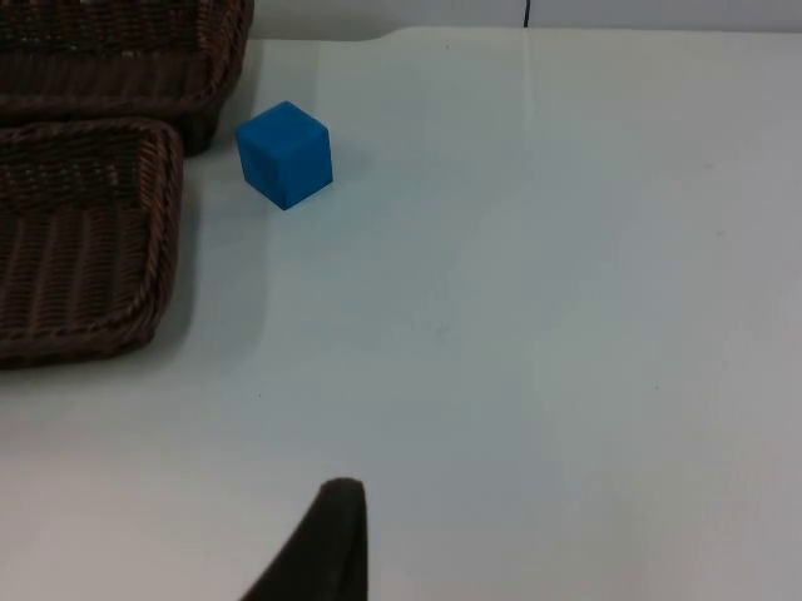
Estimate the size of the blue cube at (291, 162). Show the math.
Actual size ≈ 6.9 cm
Edges: (262, 112), (310, 195)
Size in pixels = √((310 - 262)² + (195 - 112)²) = 96 px
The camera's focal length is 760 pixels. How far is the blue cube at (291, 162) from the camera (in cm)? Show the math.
Depth = focal length × actual size / size in pixels = 760 × 6.9 / 96 = 54.6 cm
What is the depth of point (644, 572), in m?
0.391
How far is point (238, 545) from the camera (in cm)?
40.3
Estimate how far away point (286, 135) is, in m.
0.545
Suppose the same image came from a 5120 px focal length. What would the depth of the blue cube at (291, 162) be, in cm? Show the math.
Depth = focal length × actual size / size in pixels = 5120 × 6.9 / 96 = 368.0 cm
